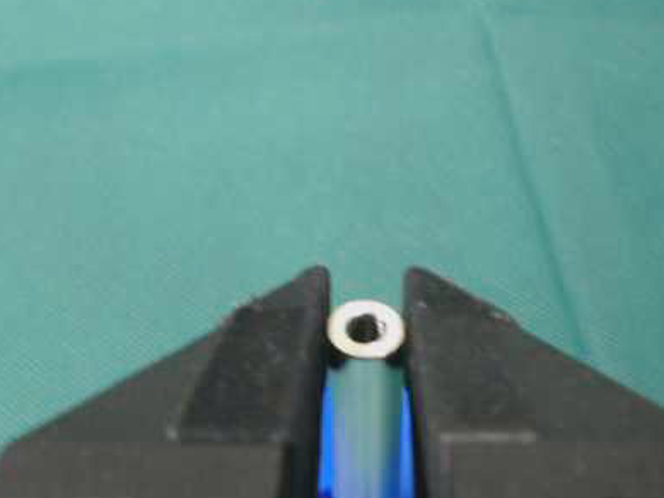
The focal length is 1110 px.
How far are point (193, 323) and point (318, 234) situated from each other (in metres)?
0.040

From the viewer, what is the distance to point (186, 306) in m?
0.274

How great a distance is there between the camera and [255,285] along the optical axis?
277 millimetres

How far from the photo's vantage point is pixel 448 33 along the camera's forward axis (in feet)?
1.063

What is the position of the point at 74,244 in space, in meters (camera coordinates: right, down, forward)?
(-0.066, -0.001, 0.285)

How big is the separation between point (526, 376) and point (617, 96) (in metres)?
0.216

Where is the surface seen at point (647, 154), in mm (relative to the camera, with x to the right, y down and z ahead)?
(85, -26, 298)

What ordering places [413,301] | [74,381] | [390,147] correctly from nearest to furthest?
[413,301] → [74,381] → [390,147]

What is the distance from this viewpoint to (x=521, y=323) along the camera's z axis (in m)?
0.270

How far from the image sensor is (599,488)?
87mm

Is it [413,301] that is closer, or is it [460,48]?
[413,301]

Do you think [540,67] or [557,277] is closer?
[557,277]

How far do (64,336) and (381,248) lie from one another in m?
0.081

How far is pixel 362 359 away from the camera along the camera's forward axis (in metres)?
0.134

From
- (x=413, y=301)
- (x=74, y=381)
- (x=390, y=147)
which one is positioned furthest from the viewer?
(x=390, y=147)

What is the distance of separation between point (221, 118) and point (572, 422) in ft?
0.724

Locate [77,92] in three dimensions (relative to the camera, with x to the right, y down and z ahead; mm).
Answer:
(-71, -44, 313)

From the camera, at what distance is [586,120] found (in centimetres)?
30.5

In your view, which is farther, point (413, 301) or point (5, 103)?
point (5, 103)

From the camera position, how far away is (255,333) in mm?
124

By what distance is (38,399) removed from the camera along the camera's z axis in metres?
0.261

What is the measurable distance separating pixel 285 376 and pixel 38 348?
0.557 ft
